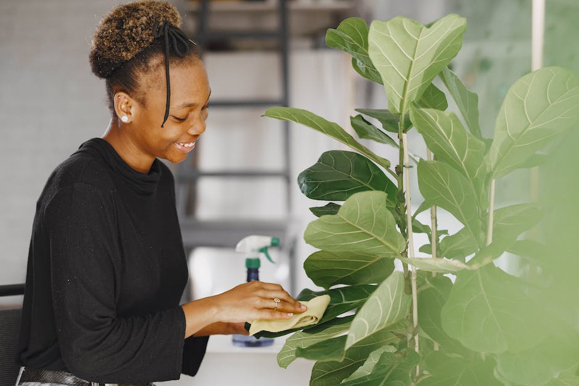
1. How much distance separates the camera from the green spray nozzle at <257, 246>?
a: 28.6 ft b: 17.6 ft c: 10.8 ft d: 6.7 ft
d
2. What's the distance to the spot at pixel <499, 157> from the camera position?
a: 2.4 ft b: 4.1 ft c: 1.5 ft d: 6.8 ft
b
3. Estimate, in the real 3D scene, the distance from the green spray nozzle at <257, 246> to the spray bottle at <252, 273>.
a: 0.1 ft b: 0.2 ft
b
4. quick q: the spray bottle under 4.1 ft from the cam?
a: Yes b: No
b
